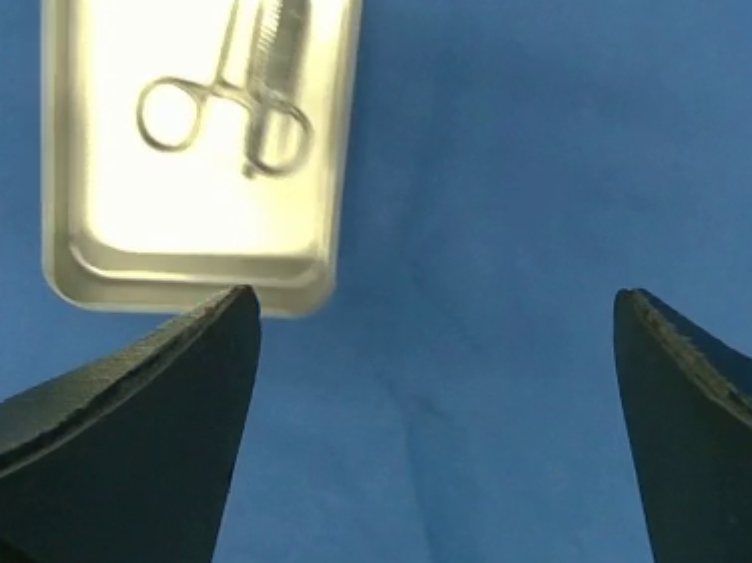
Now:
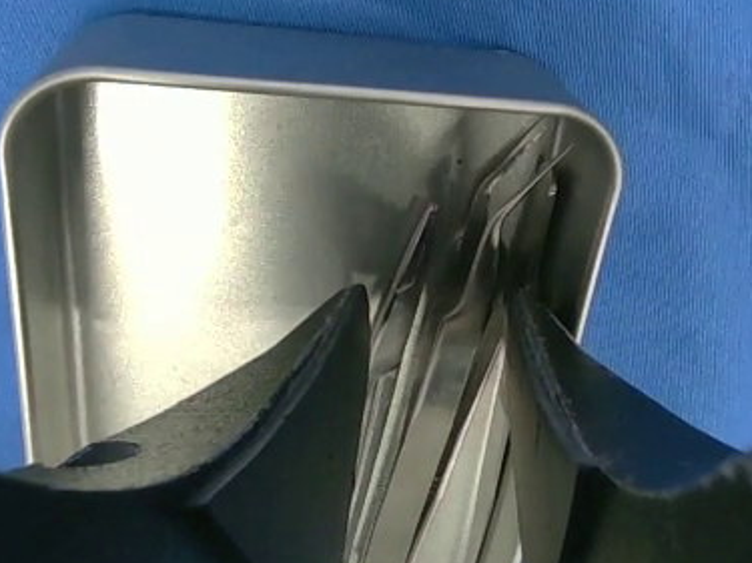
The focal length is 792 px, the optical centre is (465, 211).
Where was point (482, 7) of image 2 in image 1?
out of view
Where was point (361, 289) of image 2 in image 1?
on the gripper
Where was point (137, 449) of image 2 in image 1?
on the gripper
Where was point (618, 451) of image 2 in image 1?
on the gripper
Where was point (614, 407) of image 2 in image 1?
on the gripper
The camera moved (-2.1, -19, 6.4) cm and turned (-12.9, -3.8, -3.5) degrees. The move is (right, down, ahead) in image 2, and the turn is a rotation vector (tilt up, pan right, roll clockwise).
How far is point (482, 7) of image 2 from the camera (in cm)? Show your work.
Match in image 1: out of view, so can't triangulate
Depth by eye: about 13.2 cm
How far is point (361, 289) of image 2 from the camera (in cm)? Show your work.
Match in image 1: it moves with the camera, so can't triangulate
Depth by eye: about 14.1 cm
